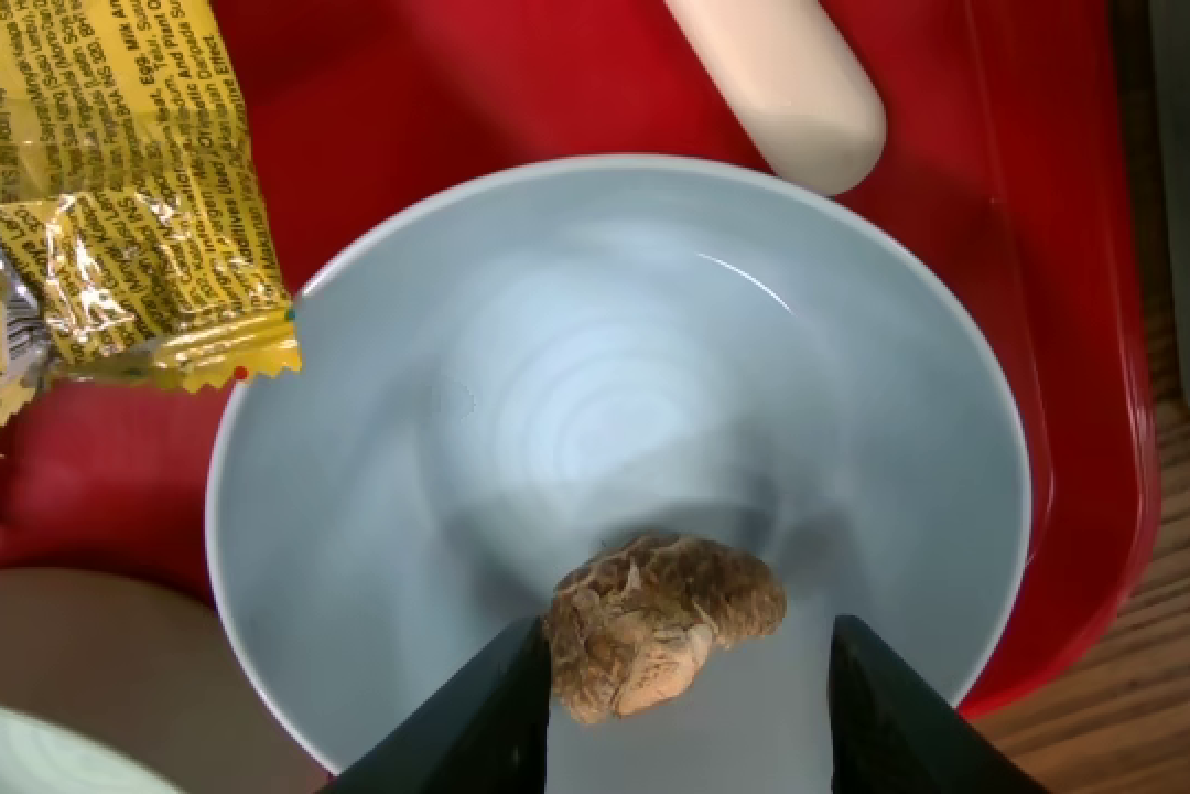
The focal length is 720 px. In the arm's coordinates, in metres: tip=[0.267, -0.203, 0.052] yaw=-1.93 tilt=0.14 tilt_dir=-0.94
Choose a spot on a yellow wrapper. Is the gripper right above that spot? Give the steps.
Yellow wrapper: at (128, 221)
Going straight down, the gripper lands at: (668, 466)
Gap right in the picture ≈ -0.063 m
Gap up in the picture ≈ 0.056 m
Picture right, in the arm's axes = (cos(yaw), sin(yaw)) = (cos(-1.93), sin(-1.93)) = (-0.352, -0.936)
Picture up, in the arm's axes = (-sin(yaw), cos(yaw)) = (0.936, -0.352)
Move = gap right * picture right + gap up * picture up = -0.063 * (-0.352, -0.936) + 0.056 * (0.936, -0.352) = (0.075, 0.039) m
Goal = tip + move = (0.267, -0.203) + (0.075, 0.039) = (0.342, -0.164) m
Distance to move = sqrt(0.075^2 + 0.039^2) = 0.085 m
Lined up (within 0.02 m)? 0.085 >= 0.02, so no
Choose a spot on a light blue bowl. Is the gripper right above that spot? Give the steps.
Light blue bowl: at (629, 345)
Going straight down, the gripper lands at: (668, 466)
Gap right in the picture ≈ -0.008 m
Gap up in the picture ≈ 0.026 m
Picture right, in the arm's axes = (cos(yaw), sin(yaw)) = (cos(-1.93), sin(-1.93)) = (-0.352, -0.936)
Picture up, in the arm's axes = (-sin(yaw), cos(yaw)) = (0.936, -0.352)
Move = gap right * picture right + gap up * picture up = -0.008 * (-0.352, -0.936) + 0.026 * (0.936, -0.352) = (0.027, -0.002) m
Goal = tip + move = (0.267, -0.203) + (0.027, -0.002) = (0.294, -0.205) m
Distance to move = sqrt(0.027^2 + (-0.002)^2) = 0.027 m
Lined up (within 0.02 m)? 0.027 >= 0.02, so no
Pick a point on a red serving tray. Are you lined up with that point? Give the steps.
Red serving tray: at (413, 95)
Going straight down, the gripper lands at: (668, 466)
Gap right in the picture ≈ -0.044 m
Gap up in the picture ≈ 0.071 m
Picture right, in the arm's axes = (cos(yaw), sin(yaw)) = (cos(-1.93), sin(-1.93)) = (-0.352, -0.936)
Picture up, in the arm's axes = (-sin(yaw), cos(yaw)) = (0.936, -0.352)
Move = gap right * picture right + gap up * picture up = -0.044 * (-0.352, -0.936) + 0.071 * (0.936, -0.352) = (0.082, 0.016) m
Goal = tip + move = (0.267, -0.203) + (0.082, 0.016) = (0.349, -0.187) m
Distance to move = sqrt(0.082^2 + 0.016^2) = 0.084 m
Lined up (within 0.02 m)? 0.084 >= 0.02, so no
